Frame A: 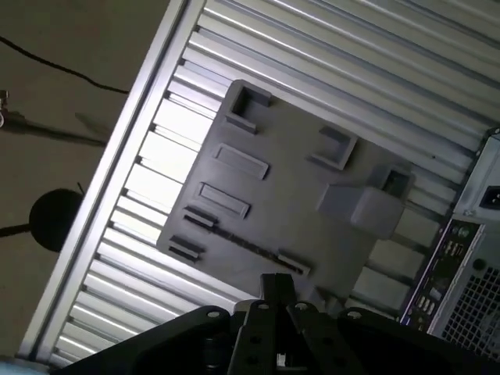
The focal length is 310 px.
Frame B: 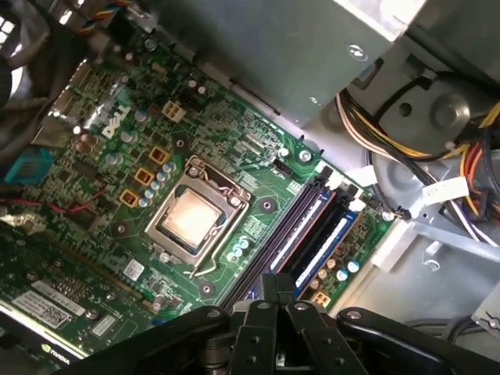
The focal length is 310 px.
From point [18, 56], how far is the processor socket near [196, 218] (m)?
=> About 0.129 m
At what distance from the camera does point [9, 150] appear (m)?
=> About 0.162 m
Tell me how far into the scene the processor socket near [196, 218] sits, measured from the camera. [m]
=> About 0.215 m
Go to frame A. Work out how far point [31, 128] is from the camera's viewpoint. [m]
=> About 0.482 m
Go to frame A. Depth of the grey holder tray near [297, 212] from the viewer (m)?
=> About 0.334 m
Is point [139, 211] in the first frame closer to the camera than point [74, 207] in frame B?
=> No
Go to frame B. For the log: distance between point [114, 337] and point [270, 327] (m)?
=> About 0.119 m
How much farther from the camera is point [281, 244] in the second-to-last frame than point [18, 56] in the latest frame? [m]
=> 0.203 m
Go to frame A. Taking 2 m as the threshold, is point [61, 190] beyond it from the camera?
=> No
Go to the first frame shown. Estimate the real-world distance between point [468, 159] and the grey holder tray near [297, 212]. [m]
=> About 0.199 m
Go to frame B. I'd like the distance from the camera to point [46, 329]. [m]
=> About 0.152 m
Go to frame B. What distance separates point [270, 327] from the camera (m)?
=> About 0.097 m
